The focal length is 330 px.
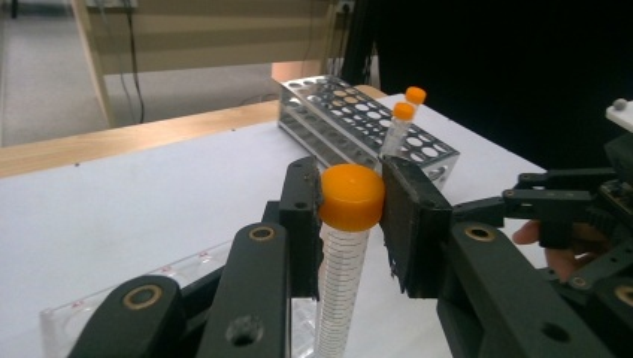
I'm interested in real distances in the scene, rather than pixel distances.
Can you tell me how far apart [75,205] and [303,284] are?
13.61 inches

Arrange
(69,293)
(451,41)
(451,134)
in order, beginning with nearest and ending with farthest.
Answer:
(69,293), (451,134), (451,41)

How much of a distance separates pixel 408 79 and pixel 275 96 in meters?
1.041

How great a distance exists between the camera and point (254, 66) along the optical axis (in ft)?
8.478

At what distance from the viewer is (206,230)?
32.8cm

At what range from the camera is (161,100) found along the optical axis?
1.928 meters

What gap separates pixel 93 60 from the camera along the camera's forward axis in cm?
132.8

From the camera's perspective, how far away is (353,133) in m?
0.384

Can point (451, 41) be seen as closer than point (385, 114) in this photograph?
No

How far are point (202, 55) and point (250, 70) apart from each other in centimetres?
100.8

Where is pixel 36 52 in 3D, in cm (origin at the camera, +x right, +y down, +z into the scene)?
(-200.2, -90.4, 230.4)

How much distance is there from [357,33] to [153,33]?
89.6 cm

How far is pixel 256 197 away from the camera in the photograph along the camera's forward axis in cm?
37.8

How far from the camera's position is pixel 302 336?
0.835 feet

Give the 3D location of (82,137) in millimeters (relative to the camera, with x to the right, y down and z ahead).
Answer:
(-326, -58, 450)

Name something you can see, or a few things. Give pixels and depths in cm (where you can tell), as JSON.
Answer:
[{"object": "metal tube rack", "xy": [359, 124], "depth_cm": 40.2}, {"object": "clear graduated tube", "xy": [339, 291]}]

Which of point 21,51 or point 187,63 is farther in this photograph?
point 21,51

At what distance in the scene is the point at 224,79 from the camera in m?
2.297
